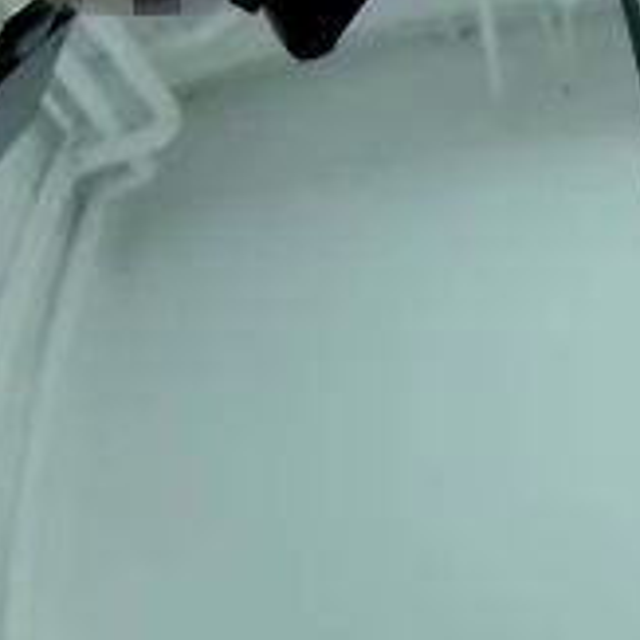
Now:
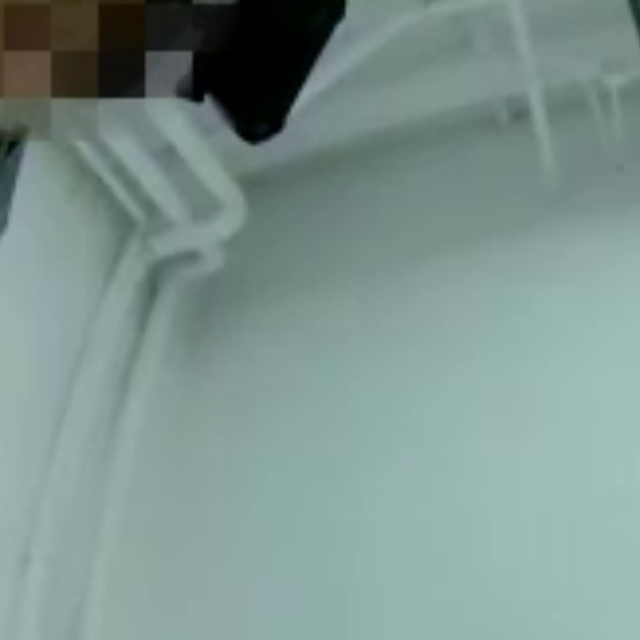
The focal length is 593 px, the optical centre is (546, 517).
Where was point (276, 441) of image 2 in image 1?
[210, 358]
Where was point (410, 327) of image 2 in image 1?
[349, 243]
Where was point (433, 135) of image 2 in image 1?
[378, 48]
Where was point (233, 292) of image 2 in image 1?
[165, 206]
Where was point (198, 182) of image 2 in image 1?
[131, 91]
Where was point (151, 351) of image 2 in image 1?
[79, 266]
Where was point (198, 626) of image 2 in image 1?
[132, 548]
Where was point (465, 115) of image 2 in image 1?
[412, 29]
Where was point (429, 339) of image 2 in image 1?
[369, 255]
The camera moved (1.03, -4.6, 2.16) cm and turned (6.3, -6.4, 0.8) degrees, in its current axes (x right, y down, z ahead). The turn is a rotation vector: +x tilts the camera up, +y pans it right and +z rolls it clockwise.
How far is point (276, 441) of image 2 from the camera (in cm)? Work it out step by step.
In image 1: (210, 358)
Lens distortion: too large to triangulate
Depth by eye: about 190.3 cm
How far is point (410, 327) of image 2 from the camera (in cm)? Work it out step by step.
In image 1: (349, 243)
Lens distortion: too large to triangulate
Depth by eye: about 197.2 cm
